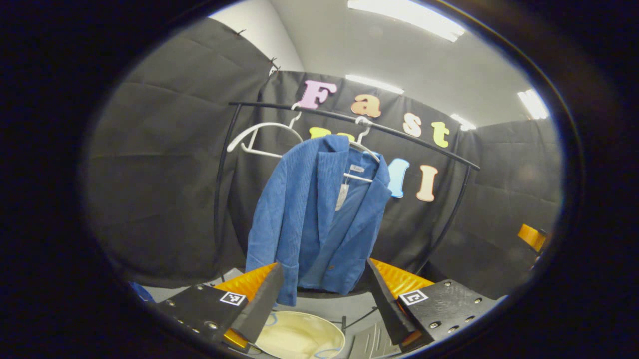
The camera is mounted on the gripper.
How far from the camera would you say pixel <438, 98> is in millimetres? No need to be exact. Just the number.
1783
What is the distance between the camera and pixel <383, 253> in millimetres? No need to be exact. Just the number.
1046
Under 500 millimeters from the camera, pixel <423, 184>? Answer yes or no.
no
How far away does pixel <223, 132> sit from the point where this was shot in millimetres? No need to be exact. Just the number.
929
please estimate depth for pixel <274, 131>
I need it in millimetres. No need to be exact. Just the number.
1008
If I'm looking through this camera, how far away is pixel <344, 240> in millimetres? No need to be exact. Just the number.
475
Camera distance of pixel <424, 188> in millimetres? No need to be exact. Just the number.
1022
